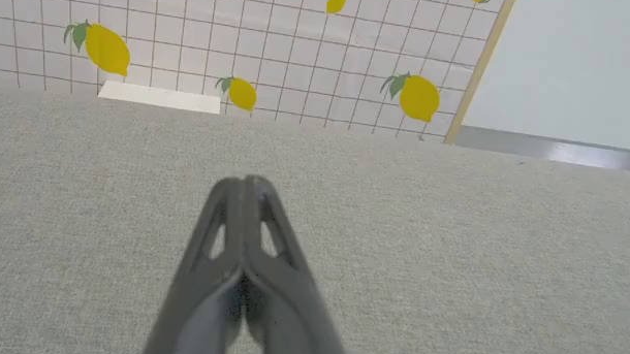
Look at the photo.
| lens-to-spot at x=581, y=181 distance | 0.494m |
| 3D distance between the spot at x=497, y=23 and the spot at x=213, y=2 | 0.504m |
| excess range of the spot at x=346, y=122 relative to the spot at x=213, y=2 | 0.163m |
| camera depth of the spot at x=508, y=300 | 0.311m |
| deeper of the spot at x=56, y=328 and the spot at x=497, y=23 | the spot at x=497, y=23 |
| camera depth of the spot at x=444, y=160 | 0.458m |
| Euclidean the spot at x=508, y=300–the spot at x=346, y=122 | 0.727m |
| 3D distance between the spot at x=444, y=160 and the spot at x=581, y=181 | 0.132m |
